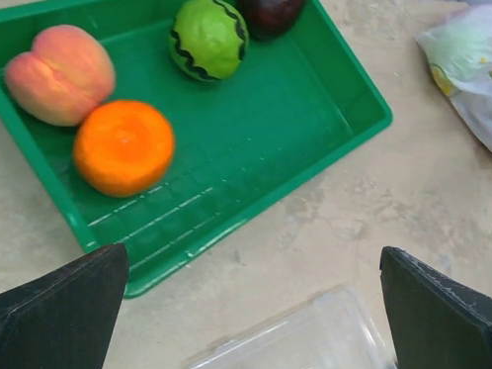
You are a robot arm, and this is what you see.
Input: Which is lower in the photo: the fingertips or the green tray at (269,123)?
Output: In the photo, the fingertips appear lower than the green tray at (269,123).
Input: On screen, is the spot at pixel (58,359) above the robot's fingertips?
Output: No.
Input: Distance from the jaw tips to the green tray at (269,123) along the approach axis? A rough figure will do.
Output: The along-axis distance from the fingertips to the green tray at (269,123) works out to 30 centimetres.
